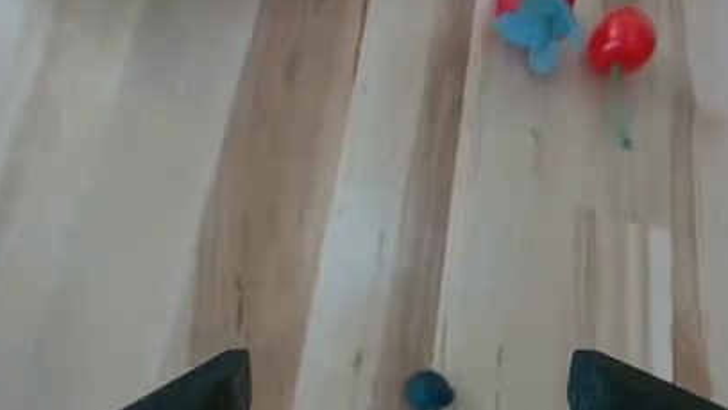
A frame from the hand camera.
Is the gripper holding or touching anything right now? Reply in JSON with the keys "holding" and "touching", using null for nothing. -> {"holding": null, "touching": null}
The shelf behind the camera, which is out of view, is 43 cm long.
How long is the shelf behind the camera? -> The shelf behind the camera is 43 cm long.
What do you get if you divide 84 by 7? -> Dividing 84 by 7 gives 12.
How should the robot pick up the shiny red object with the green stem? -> Close the jaws gently around its round red body rather than pulling on the thin stem.
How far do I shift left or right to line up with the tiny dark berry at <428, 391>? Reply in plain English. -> Looks like 0.8 centimeters right.
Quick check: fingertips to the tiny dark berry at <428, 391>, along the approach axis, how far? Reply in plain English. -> That'd be 6.7 centimeters.
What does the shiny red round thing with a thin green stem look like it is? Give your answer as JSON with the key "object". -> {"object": "cherry, possibly artificial"}
